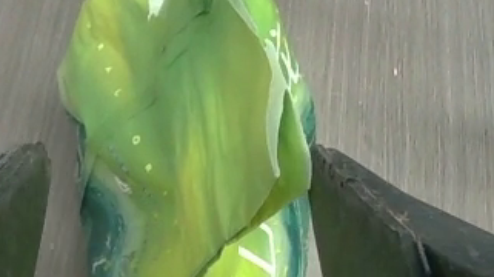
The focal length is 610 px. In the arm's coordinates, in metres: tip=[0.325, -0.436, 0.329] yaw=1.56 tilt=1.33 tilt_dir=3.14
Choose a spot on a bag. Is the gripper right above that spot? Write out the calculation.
Bag: pixel (183, 90)
Spot straight below the gripper: (181, 229)
Offset right in the picture: about 0.001 m
Offset up in the picture: about 0.051 m
Picture right, in the arm's axes = (cos(yaw), sin(yaw)) = (cos(1.56), sin(1.56)) = (0.011, 1.000)
Picture up, in the arm's axes = (-sin(yaw), cos(yaw)) = (-1.000, 0.011)
Move = offset right * picture right + offset up * picture up = 0.001 * (0.011, 1.000) + 0.051 * (-1.000, 0.011) = (-0.051, 0.002) m
Target = tip + move = (0.325, -0.436) + (-0.051, 0.002) = (0.274, -0.434) m
Distance to move = sqrt((-0.051)^2 + 0.002^2) = 0.051 m
Lined up (within 0.02 m)? 0.051 >= 0.02, so no
